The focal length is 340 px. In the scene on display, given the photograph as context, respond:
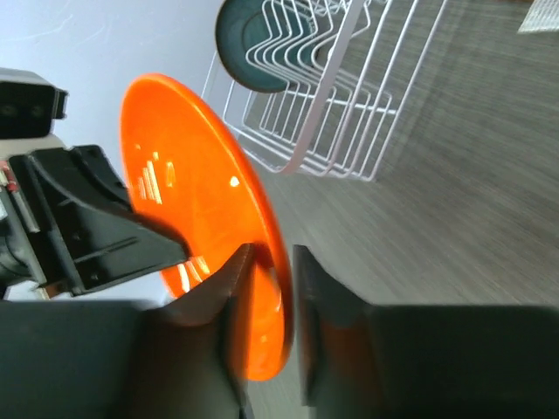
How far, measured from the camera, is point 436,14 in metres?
0.30

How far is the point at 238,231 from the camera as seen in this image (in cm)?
15.9

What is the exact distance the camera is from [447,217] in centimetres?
25.5

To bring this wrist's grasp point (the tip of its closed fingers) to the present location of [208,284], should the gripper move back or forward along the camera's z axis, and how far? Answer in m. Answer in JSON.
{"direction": "back", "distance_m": 0.054}

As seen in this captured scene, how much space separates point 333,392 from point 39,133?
275 mm

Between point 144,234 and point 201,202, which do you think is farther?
point 144,234

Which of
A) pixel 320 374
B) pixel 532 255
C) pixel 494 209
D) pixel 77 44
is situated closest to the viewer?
pixel 320 374

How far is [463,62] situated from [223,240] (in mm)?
236

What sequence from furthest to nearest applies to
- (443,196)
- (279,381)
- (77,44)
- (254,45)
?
(77,44)
(254,45)
(279,381)
(443,196)

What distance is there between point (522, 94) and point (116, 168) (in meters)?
0.61

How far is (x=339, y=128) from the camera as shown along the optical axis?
0.38 meters

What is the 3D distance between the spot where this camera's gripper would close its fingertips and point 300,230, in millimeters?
269

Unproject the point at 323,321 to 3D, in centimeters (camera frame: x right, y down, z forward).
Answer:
(0.8, 2.2, 6.6)

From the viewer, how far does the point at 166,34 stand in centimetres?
53.7

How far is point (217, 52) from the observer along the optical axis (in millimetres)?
443

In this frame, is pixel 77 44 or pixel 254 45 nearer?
pixel 254 45

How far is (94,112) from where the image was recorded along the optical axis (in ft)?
1.86

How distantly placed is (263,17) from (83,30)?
275 mm

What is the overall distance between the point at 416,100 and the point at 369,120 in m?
0.05

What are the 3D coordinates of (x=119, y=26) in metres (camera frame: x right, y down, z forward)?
(-0.244, -0.275, 0.510)

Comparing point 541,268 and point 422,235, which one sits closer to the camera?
point 541,268

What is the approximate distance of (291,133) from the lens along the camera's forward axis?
0.48 m

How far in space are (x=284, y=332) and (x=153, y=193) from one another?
123 millimetres

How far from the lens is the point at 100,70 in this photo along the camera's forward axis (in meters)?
0.54

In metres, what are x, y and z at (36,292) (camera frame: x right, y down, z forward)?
(-0.157, 0.054, 0.217)

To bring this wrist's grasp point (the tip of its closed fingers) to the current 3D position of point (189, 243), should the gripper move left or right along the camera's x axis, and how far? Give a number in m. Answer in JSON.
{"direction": "left", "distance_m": 0.052}

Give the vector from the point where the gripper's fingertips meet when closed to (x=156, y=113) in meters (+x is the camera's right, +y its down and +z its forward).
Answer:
(-0.057, -0.064, 0.014)
